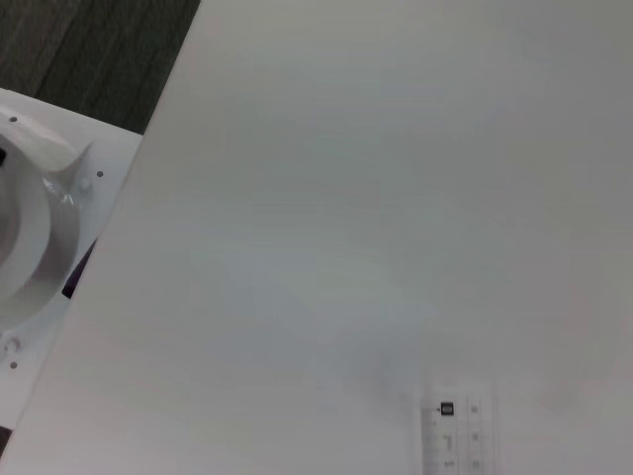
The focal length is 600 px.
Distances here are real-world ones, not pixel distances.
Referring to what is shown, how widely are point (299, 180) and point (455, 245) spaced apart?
7.5 cm

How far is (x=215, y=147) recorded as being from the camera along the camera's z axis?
27.0cm

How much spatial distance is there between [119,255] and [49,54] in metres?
0.89

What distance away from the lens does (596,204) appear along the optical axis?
274 mm

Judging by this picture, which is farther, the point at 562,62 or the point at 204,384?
the point at 562,62

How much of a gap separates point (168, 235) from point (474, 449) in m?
0.16

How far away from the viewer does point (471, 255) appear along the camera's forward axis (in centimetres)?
26.5

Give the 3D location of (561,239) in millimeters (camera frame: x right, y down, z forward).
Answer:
(106, 1, 269)

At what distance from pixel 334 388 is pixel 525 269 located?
99 mm

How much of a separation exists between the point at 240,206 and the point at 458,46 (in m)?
0.13

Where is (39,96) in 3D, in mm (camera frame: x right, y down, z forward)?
(-466, -234, 992)

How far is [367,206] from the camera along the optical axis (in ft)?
0.88

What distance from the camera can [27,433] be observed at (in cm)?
23.9

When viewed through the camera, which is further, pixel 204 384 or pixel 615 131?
pixel 615 131

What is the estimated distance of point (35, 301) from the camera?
0.71 meters

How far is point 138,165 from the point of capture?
0.874 feet

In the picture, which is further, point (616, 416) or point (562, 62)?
point (562, 62)

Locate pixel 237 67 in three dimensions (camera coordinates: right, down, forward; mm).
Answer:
(-40, -80, 280)

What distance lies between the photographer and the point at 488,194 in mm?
272

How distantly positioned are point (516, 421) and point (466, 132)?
12.9 centimetres

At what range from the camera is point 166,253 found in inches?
10.16
